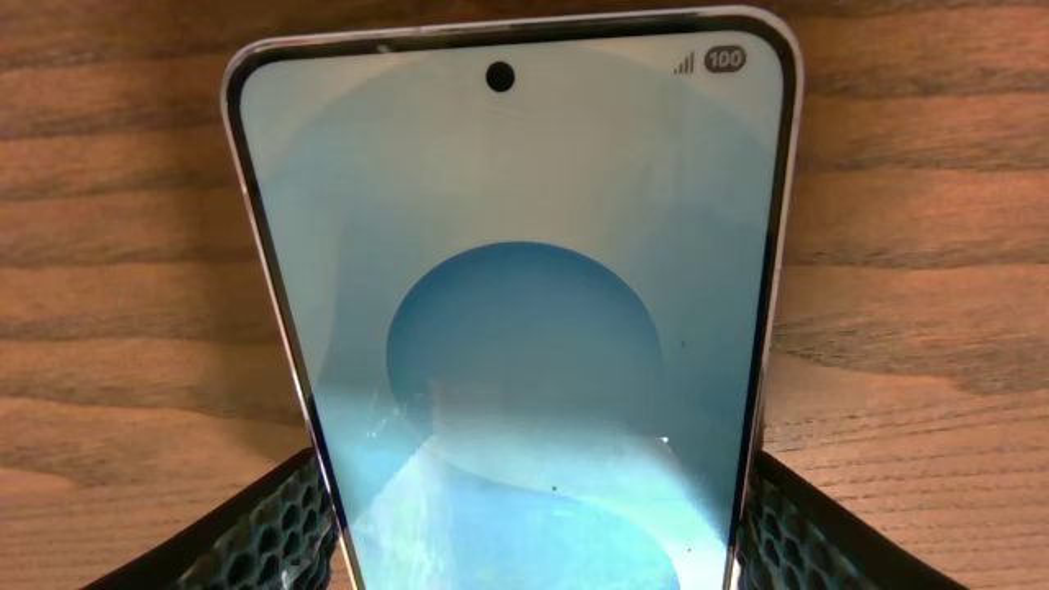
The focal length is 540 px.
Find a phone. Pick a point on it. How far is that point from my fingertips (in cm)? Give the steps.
Where the fingertips would meet: at (523, 484), depth ~ 9.5 cm
Phone: at (515, 177), depth ~ 6.9 cm
Ahead = object depth - fingertip depth = 6.9 - 9.5 = -2.6 cm
Right of the fingertips ~ -0.1 cm
Down from the fingertips ~ -4.9 cm
Straight-line distance = sqrt(ahead**2 + right**2 + down**2) = sqrt((-2.6)**2 + (-0.1)**2 + (-4.9)**2) = 5.5 cm
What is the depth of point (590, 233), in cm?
7.2
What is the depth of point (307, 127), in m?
0.068
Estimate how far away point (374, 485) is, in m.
0.090
